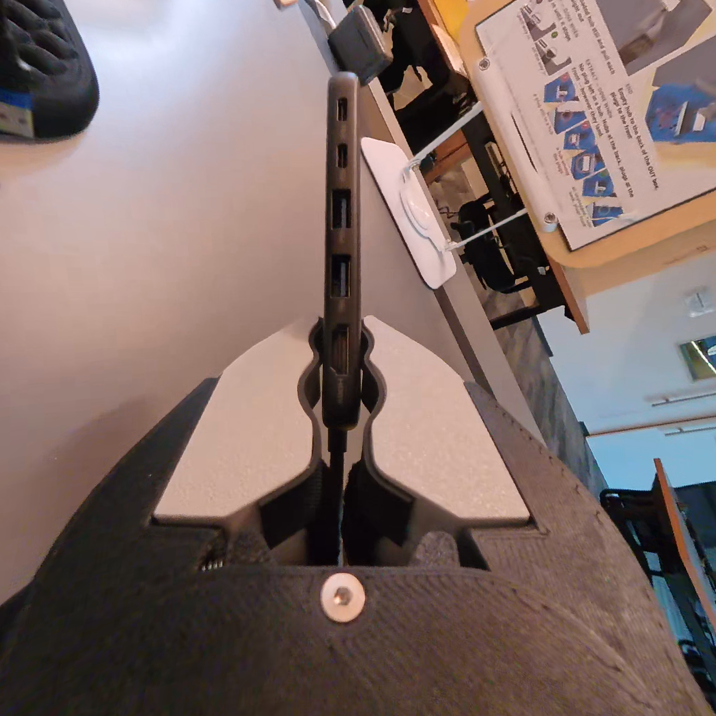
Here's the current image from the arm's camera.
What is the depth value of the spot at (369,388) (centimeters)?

10.3 centimeters.

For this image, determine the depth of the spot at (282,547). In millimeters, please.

198 millimeters.

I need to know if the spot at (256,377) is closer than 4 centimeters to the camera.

No.

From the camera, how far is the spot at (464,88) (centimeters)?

167.0 centimeters.

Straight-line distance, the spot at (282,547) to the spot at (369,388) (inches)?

5.4 inches.

